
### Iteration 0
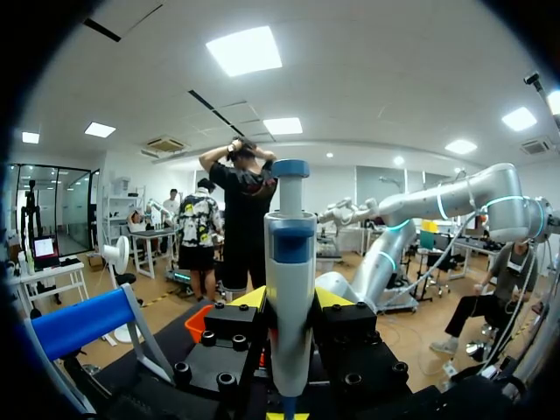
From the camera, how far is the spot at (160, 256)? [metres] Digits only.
3.12
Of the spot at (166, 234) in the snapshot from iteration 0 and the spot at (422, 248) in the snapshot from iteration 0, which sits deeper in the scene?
spot at (166, 234) in the snapshot from iteration 0
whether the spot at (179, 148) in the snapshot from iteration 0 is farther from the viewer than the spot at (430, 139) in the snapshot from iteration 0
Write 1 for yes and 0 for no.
1

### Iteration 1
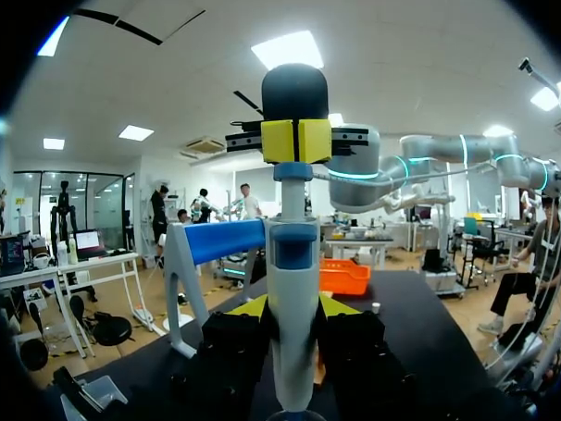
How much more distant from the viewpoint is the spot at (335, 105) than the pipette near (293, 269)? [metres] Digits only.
2.53

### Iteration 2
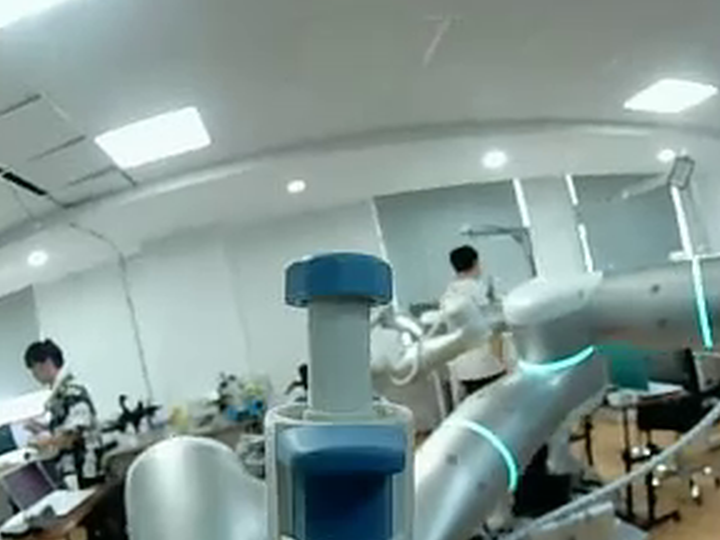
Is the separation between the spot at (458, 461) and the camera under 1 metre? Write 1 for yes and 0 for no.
1
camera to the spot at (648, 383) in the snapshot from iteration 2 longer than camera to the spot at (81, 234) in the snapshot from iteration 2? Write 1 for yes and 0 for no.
0

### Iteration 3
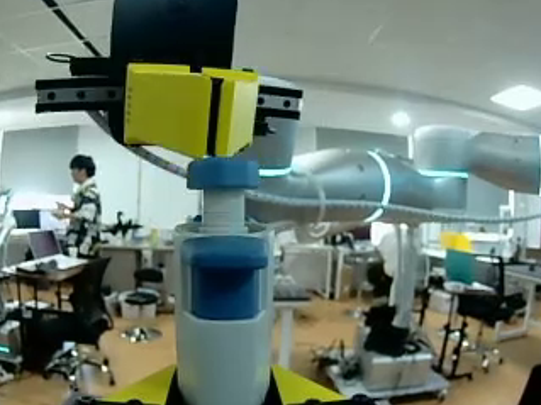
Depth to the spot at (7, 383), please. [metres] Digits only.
1.66
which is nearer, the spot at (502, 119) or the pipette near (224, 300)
pipette near (224, 300)
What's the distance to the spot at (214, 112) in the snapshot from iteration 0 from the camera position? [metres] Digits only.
2.29
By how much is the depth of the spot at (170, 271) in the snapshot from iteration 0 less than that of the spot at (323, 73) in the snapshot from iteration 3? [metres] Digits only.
1.12
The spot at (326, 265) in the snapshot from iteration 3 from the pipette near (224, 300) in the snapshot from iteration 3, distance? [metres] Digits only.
5.25
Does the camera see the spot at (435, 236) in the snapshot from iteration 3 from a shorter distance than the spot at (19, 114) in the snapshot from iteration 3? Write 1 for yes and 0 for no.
0
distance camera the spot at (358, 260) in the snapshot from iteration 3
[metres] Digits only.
4.61
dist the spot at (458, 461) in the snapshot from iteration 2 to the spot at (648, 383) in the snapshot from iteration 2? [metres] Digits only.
2.25
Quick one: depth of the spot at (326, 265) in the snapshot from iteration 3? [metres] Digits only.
5.19
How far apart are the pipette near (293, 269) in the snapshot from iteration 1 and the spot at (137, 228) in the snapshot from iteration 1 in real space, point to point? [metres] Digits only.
5.10
